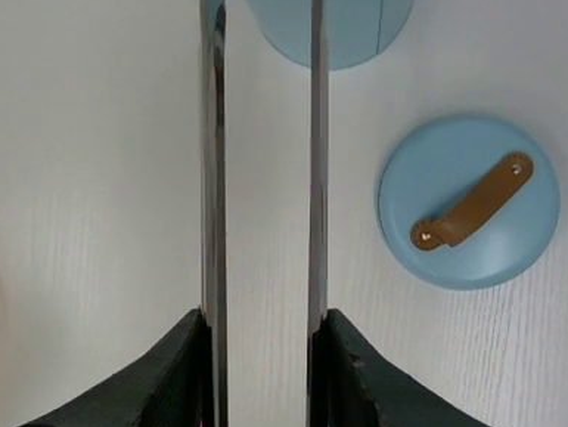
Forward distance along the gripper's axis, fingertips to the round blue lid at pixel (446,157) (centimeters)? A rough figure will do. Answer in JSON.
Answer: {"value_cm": 18}
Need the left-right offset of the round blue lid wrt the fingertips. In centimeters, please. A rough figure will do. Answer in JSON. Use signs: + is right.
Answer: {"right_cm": 11}
